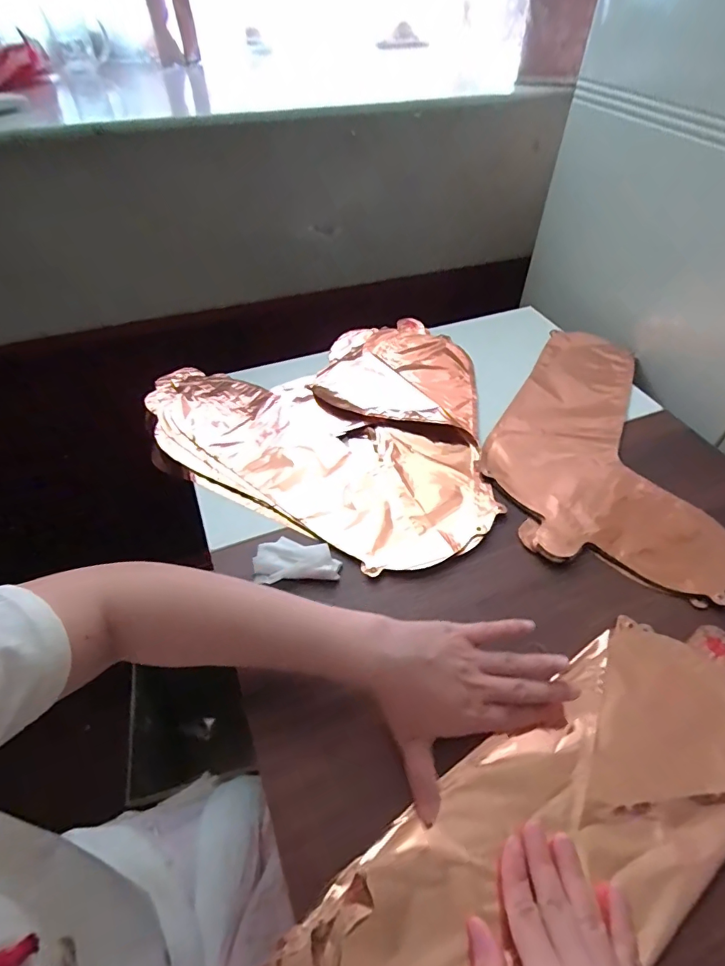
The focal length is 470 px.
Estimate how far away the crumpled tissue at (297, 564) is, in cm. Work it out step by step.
Edges: (253, 569), (342, 564)
Physical size ≈ 8.3 cm
Size in the image = √((342 - 253)² + (569 - 564)²) = 89 px
Depth = focal length · physical size / size in the image = 470 · 8.3 / 89 = 43.8 cm
